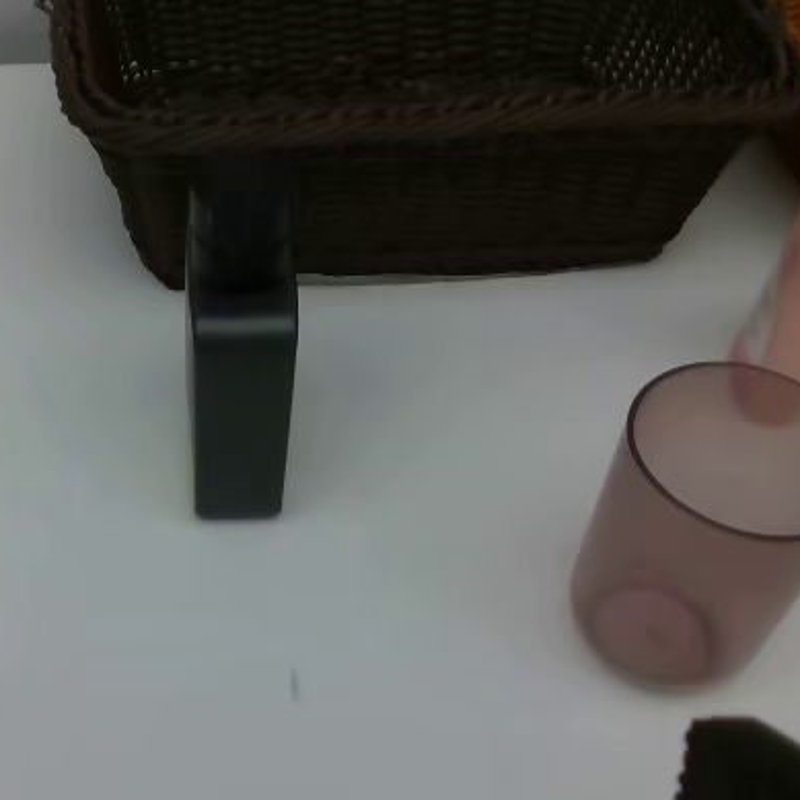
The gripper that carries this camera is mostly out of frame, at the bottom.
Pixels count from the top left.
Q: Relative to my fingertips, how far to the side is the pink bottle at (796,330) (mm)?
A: It's 209 millimeters to the right.
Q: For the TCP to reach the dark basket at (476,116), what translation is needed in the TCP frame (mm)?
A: Approximately 90 millimeters to the right, 12 millimeters up and 375 millimeters forward.
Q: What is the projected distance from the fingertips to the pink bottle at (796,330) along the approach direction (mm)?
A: Approximately 345 millimeters.
